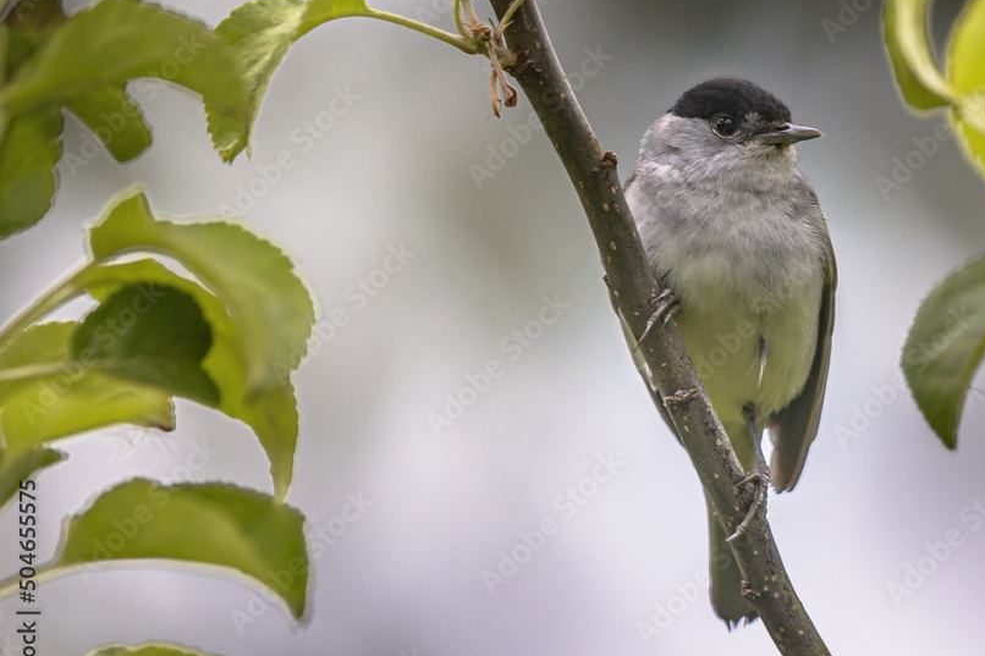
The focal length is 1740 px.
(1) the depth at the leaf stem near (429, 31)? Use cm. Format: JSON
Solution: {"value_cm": 39.7}
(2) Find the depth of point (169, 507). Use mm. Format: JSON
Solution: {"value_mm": 368}
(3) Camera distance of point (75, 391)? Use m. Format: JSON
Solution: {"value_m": 0.367}
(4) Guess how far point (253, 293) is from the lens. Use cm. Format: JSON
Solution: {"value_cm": 35.1}
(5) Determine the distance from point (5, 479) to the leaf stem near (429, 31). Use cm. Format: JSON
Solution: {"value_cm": 13.6}
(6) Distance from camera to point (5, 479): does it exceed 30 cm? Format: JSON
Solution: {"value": true}
